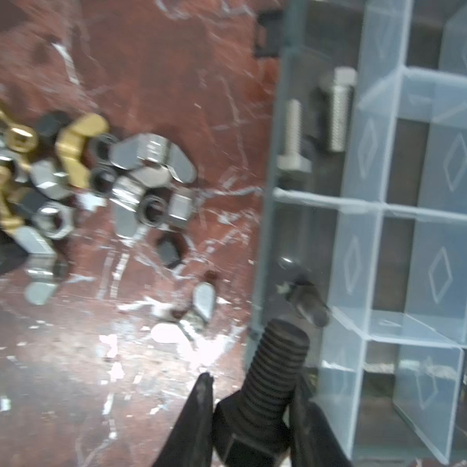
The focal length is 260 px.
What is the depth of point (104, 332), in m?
0.20
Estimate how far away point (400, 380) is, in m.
0.21
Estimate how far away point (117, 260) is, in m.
0.20
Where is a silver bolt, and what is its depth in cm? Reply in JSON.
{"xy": [339, 81], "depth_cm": 18.0}
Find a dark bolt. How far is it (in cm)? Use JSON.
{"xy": [250, 430], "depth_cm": 8.0}
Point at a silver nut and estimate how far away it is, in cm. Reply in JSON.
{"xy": [53, 218], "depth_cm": 18.6}
